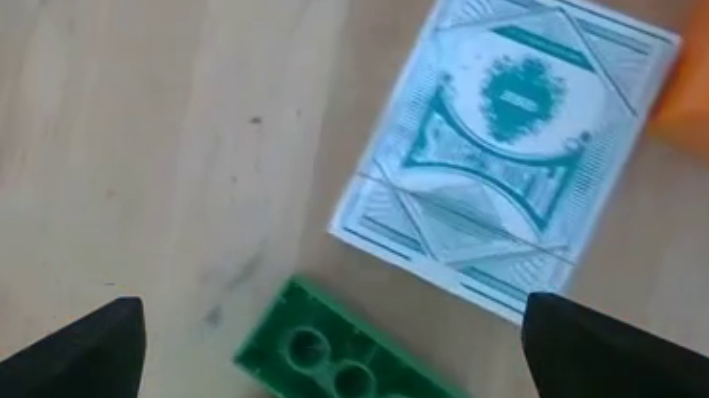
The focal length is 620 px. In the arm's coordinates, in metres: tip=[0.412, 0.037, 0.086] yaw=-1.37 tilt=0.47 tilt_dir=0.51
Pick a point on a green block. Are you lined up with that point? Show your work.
Green block: at (341, 374)
Where the gripper would land: (347, 294)
Error right in the picture ≈ -0.001 m
Error up in the picture ≈ -0.022 m
Picture right, in the arm's axes = (cos(yaw), sin(yaw)) = (cos(-1.37), sin(-1.37)) = (0.199, -0.980)
Picture up, in the arm's axes = (-sin(yaw), cos(yaw)) = (0.980, 0.199)
Move = error right * picture right + error up * picture up = -0.001 * (0.199, -0.980) + (-0.022) * (0.980, 0.199) = (-0.022, -0.003) m
Target = tip + move = (0.412, 0.037) + (-0.022, -0.003) = (0.390, 0.034) m
Length of the move = sqrt((-0.022)^2 + (-0.003)^2) = 0.022 m
Lined up (within 0.02 m)? 0.022 >= 0.02, so no
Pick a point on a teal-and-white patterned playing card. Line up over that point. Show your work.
Teal-and-white patterned playing card: at (532, 75)
Where the gripper would land: (347, 294)
Error right in the picture ≈ 0.053 m
Error up in the picture ≈ 0.062 m
Picture right, in the arm's axes = (cos(yaw), sin(yaw)) = (cos(-1.37), sin(-1.37)) = (0.199, -0.980)
Picture up, in the arm's axes = (-sin(yaw), cos(yaw)) = (0.980, 0.199)
Move = error right * picture right + error up * picture up = 0.053 * (0.199, -0.980) + 0.062 * (0.980, 0.199) = (0.071, -0.040) m
Target = tip + move = (0.412, 0.037) + (0.071, -0.040) = (0.483, -0.003) m
Length of the move = sqrt(0.071^2 + (-0.040)^2) = 0.081 m
Lined up before the move (within 0.02 m)? 0.081 >= 0.02, so no
